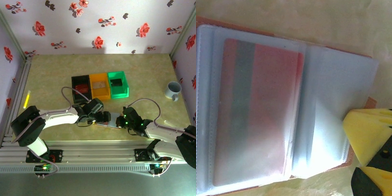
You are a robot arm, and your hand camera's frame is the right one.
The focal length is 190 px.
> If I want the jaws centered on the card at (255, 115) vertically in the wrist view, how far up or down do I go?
1.0 cm up.
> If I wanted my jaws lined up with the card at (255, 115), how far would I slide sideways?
1.0 cm left.
